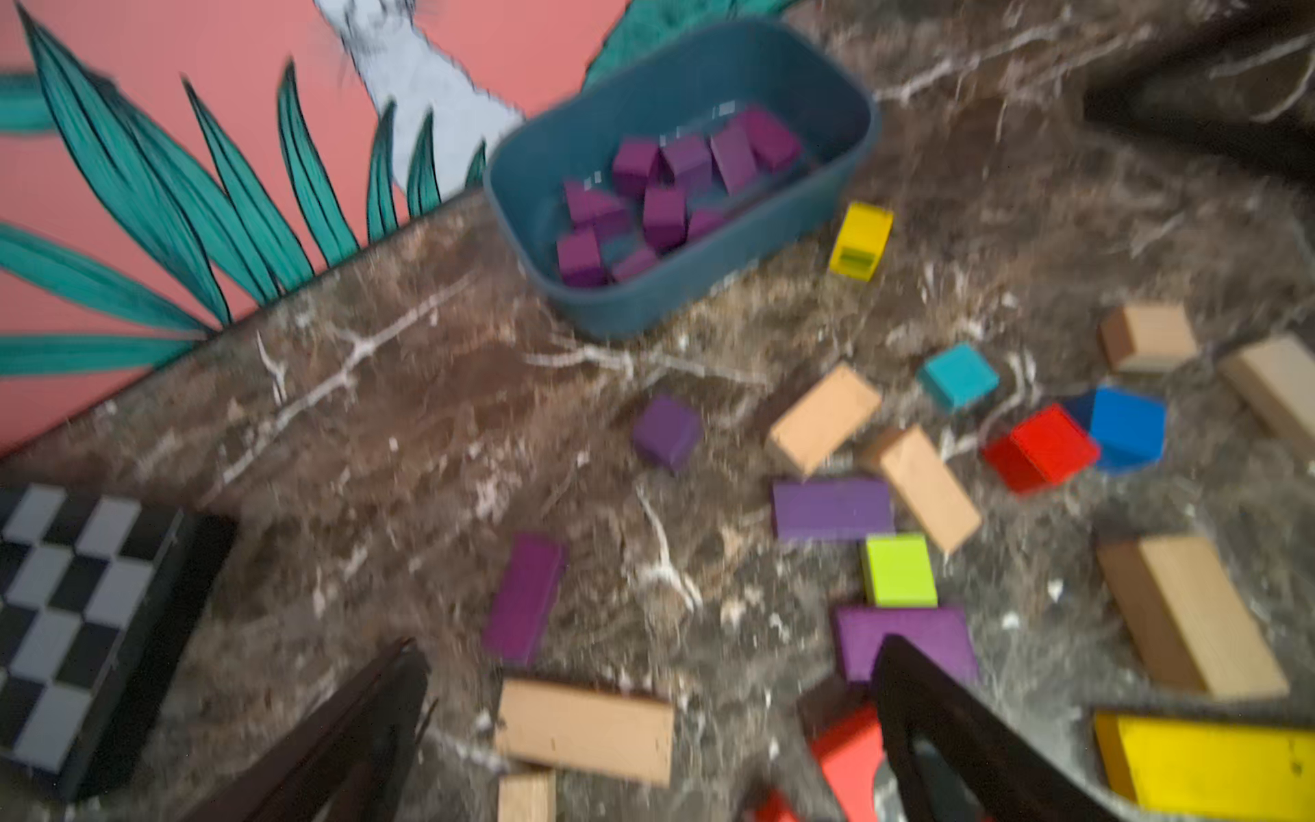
To reach the purple bar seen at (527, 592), the yellow block seen at (865, 229) would have to move horizontally in the image, toward the left.
If the robot picked up the purple bar, it would carry it to the tan block seen at (901, 455) by moving it to the right in the frame.
Toward the yellow block seen at (865, 229), the tan block seen at (901, 455) must move in the image in this vertical direction: up.
the on-screen vertical direction for getting the purple bar to the tan block seen at (901, 455) is up
